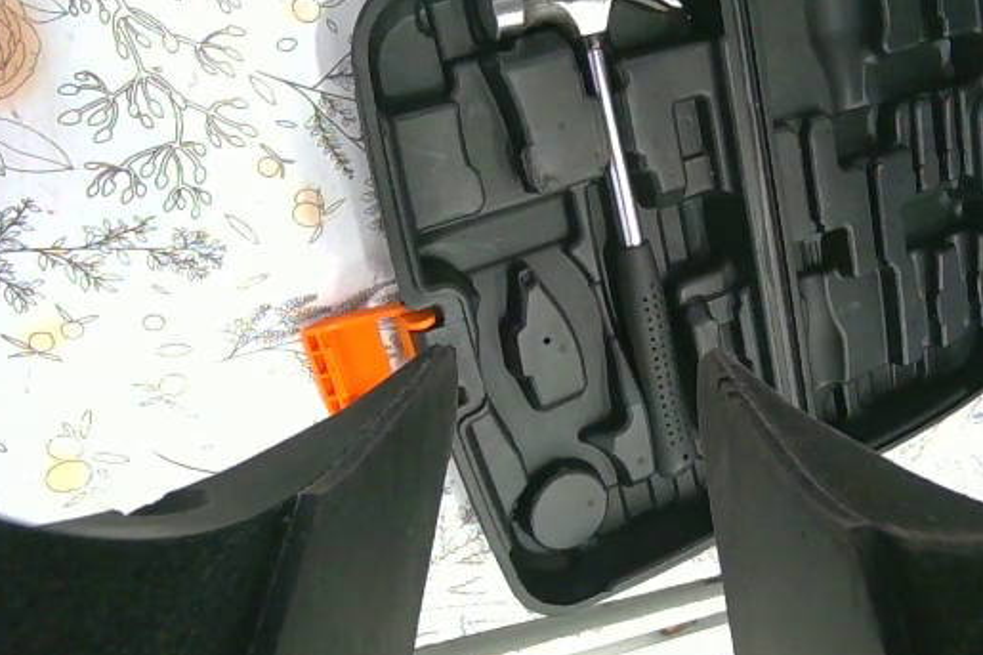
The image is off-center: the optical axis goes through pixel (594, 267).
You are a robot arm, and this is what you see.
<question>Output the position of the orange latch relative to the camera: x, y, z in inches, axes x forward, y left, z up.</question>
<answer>(10.4, 3.5, -1.1)</answer>
